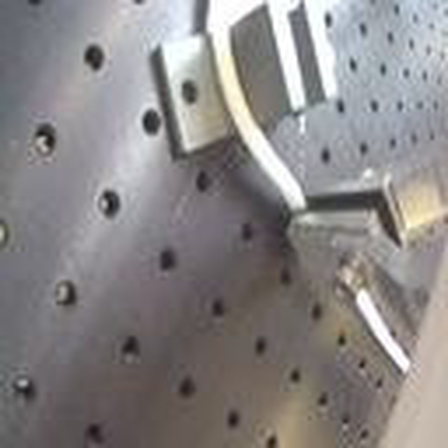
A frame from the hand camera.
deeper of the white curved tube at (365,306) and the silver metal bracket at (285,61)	The white curved tube.
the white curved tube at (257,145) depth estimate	0.135 m.
